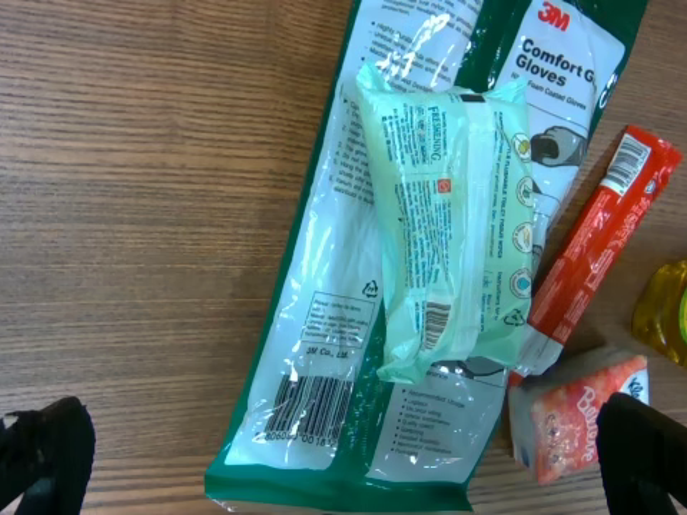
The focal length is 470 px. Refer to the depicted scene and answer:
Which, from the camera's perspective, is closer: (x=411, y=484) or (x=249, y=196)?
(x=249, y=196)

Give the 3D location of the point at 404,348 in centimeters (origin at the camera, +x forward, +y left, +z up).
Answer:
(18.5, -2.4, -3.6)

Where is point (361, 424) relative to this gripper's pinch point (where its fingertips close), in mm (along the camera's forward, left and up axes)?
(122, -6, -44)

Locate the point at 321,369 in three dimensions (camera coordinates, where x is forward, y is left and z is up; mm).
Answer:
(205, 10, -50)

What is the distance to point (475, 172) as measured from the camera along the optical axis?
7.16 inches

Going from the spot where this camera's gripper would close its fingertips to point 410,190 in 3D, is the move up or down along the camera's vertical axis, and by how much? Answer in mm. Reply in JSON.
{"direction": "up", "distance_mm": 59}

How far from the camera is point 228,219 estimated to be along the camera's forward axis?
20.1cm

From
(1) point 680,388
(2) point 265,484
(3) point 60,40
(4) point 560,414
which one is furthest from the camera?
(1) point 680,388

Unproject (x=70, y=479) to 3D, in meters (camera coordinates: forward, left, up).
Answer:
(0.089, 0.052, -0.042)

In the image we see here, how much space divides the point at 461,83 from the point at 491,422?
0.166 metres

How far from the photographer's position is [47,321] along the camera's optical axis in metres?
0.188

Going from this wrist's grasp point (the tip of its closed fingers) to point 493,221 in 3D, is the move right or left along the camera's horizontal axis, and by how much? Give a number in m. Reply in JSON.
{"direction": "right", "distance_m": 0.059}

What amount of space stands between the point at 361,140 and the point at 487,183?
0.054 metres

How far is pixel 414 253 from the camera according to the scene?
0.179m

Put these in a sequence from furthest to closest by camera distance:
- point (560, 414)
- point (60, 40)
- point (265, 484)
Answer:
point (560, 414), point (265, 484), point (60, 40)

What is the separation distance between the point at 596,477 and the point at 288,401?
141 millimetres

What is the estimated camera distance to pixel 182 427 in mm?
208

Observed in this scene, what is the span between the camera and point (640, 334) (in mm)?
266

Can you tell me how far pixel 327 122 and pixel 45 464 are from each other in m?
0.152

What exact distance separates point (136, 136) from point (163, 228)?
0.038 meters

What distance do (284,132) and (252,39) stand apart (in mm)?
39

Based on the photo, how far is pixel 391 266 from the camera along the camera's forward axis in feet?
0.606

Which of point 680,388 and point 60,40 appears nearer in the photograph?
point 60,40

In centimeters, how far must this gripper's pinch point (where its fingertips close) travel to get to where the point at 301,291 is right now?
10.5

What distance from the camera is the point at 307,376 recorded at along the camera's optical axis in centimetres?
20.3

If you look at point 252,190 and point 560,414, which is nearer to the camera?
point 252,190

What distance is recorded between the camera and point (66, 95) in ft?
0.590
